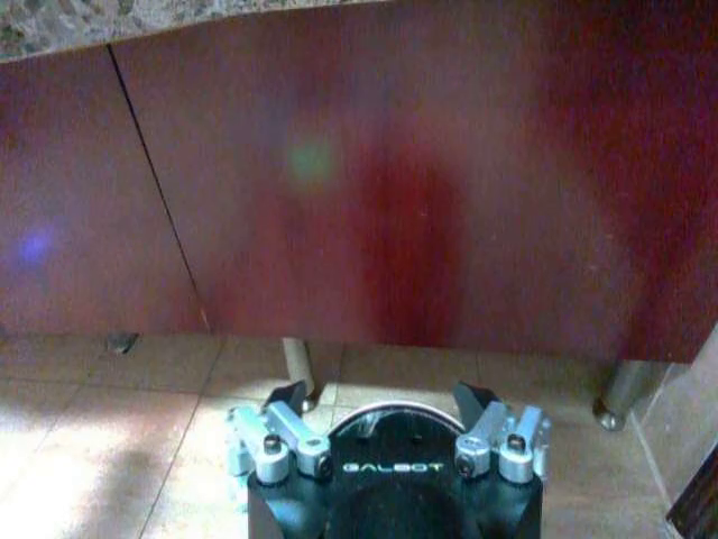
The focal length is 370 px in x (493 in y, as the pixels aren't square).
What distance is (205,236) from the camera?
544 millimetres

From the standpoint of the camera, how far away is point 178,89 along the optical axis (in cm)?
43.7

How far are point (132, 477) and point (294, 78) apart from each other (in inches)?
27.37

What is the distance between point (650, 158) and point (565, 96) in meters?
0.12

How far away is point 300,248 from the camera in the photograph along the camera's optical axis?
0.54 m

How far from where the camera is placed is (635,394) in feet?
2.24

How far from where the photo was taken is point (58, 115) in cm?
47.4

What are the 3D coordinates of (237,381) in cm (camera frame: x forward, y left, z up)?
(86.9, 29.7, -18.6)

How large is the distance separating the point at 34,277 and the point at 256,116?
1.638 ft

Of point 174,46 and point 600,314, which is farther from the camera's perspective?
point 600,314

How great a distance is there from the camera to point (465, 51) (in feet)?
1.26

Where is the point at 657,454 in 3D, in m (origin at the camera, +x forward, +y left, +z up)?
(0.658, -0.538, -0.241)

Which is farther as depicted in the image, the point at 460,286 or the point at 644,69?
the point at 460,286

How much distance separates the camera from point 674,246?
469 mm

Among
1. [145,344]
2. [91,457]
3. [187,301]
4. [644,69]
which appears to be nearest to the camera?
[644,69]

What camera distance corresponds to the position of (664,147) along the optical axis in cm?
41.0

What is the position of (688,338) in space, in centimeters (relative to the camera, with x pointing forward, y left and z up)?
(54.0, -48.7, -6.9)

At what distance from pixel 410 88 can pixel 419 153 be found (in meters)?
0.06

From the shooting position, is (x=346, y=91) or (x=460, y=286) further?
(x=460, y=286)

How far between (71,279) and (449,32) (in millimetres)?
667

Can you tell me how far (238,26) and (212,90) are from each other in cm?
7.0

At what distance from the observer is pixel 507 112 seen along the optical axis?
41.0 cm

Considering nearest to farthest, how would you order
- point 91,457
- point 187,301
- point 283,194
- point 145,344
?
point 283,194 → point 187,301 → point 91,457 → point 145,344
